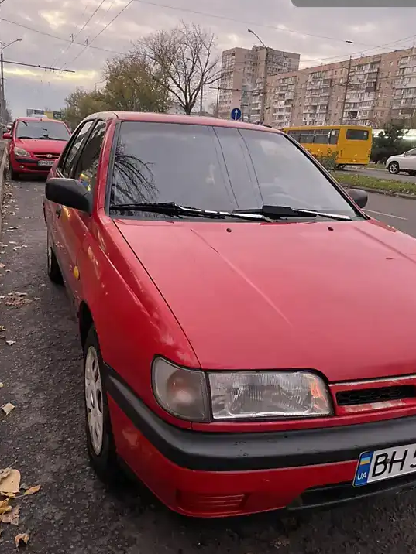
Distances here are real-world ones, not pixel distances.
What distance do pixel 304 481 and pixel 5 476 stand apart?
1.39 meters

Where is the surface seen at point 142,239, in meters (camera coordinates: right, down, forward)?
(-0.30, -0.17, 2.12)

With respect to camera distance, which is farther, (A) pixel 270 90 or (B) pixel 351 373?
(A) pixel 270 90

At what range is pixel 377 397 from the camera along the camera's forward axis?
1542 mm

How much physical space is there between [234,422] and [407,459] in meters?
0.61

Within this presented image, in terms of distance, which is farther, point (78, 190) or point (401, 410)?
point (78, 190)

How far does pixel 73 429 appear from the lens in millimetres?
2487

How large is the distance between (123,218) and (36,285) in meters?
2.52

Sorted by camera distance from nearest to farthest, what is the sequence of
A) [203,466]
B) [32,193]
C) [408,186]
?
[203,466], [32,193], [408,186]

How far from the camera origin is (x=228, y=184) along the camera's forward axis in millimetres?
2742

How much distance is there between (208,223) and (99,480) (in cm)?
132

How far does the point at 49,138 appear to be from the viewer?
1210 centimetres

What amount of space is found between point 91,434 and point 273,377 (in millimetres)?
1097

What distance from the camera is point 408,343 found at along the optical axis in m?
1.59

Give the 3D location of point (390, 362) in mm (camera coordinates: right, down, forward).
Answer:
(589, 276, 1525)

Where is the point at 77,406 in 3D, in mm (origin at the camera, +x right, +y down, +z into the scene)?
(-743, 740, 2689)

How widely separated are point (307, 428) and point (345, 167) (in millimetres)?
32780

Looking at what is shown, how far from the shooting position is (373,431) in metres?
1.50

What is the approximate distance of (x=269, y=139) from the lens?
3.22 metres

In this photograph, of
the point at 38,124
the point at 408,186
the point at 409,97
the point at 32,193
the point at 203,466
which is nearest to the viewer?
the point at 203,466

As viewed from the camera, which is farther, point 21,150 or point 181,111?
point 181,111

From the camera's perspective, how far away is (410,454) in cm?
156

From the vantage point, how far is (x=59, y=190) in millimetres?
2545
